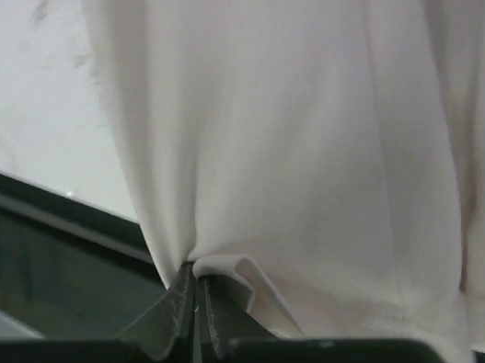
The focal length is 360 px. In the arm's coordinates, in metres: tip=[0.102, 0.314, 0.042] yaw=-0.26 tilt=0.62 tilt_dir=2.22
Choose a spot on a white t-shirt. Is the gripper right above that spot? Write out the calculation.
White t-shirt: pixel (302, 146)
Where the gripper would land: (211, 255)
Error right in the image ≈ 0.029 m
Error up in the image ≈ 0.050 m
Image right, in the arm's axes = (cos(yaw), sin(yaw)) = (cos(-0.26), sin(-0.26)) = (0.966, -0.257)
Image up, in the arm's axes = (-sin(yaw), cos(yaw)) = (0.257, 0.966)
Move = error right × image right + error up × image up = 0.029 × (0.966, -0.257) + 0.050 × (0.257, 0.966) = (0.041, 0.041) m
Target = tip + move = (0.102, 0.314) + (0.041, 0.041) = (0.143, 0.355) m
Distance to move = √(0.041² + 0.041²) = 0.058 m
Lined up (within 0.02 m)? 0.058 ≥ 0.02, so no
